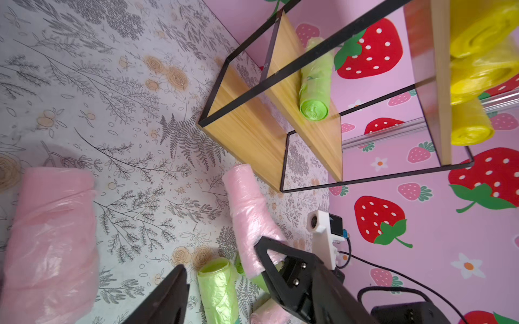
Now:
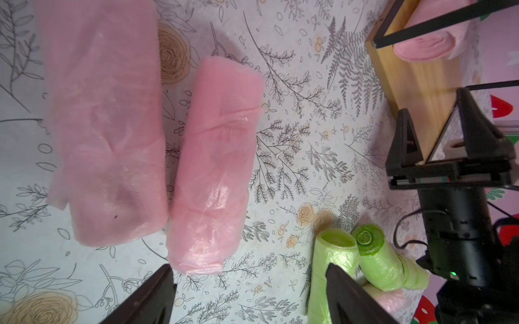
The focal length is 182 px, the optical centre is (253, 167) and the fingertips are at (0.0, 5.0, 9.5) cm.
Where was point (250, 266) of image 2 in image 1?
out of view
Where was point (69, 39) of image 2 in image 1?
out of view
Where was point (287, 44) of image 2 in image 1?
[123, 139]
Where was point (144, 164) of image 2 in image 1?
out of view
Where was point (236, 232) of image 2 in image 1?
[83, 294]
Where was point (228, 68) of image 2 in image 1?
[48, 173]
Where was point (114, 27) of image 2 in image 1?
out of view
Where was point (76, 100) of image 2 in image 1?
out of view
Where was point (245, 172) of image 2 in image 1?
[78, 240]
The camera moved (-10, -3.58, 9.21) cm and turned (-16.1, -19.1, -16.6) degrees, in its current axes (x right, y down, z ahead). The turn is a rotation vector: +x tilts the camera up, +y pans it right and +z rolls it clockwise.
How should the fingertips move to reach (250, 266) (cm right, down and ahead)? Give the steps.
Match in image 1: out of view, so can't triangulate
Depth ≈ 21.2 cm
Right of the camera ≈ -0.3 cm
Down from the camera ≈ 10.7 cm
Offset = (right, down, depth) − fingertips = (-0.3, 10.7, 21.2) − (0.0, 5.0, 9.5) = (-0.3, 5.7, 11.7) cm
Between the fingers? no
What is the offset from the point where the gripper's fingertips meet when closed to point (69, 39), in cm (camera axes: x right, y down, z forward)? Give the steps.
Match in image 1: out of view, so can't triangulate
Depth ≈ 8.3 cm
Right of the camera ≈ -8.4 cm
Down from the camera ≈ -5.5 cm
Offset = (right, down, depth) − fingertips = (-8.4, -5.5, 8.3) − (0.0, 5.0, 9.5) = (-8.4, -10.5, -1.2) cm
Between the fingers? no
